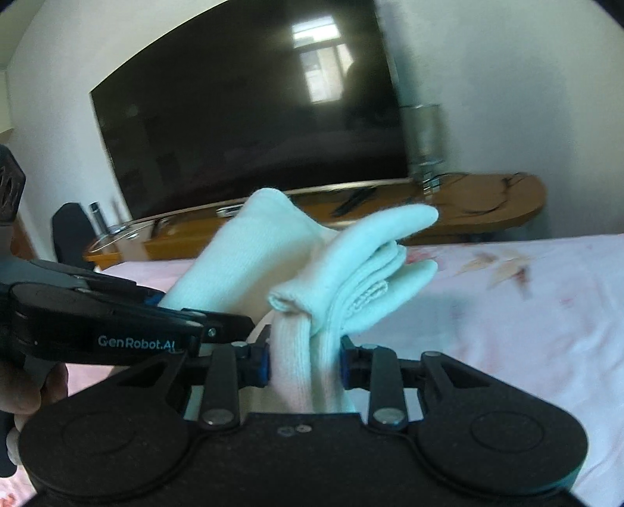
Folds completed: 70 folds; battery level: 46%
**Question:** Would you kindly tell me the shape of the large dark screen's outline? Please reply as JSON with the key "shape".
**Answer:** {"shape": "rectangular"}

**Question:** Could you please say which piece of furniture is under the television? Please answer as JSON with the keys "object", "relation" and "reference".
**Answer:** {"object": "wooden stand", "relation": "under", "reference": "television"}

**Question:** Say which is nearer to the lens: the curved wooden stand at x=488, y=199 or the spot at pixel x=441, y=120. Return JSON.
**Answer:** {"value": "curved wooden stand at x=488, y=199"}

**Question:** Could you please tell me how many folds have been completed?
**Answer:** 70 folds

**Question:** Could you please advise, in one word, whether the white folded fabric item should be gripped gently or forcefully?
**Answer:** Gently

